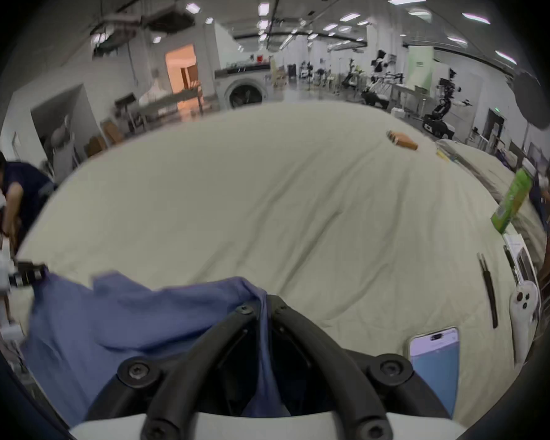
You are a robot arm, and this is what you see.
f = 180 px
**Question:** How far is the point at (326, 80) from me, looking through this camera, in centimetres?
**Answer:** 584 cm

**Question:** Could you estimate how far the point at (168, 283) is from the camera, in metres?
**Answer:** 0.17 m

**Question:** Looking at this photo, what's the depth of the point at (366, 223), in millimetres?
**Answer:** 203 mm

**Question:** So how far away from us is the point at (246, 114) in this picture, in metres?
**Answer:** 0.60 m

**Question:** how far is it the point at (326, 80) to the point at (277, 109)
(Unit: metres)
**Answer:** 7.94 m

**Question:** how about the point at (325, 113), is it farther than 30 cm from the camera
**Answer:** Yes

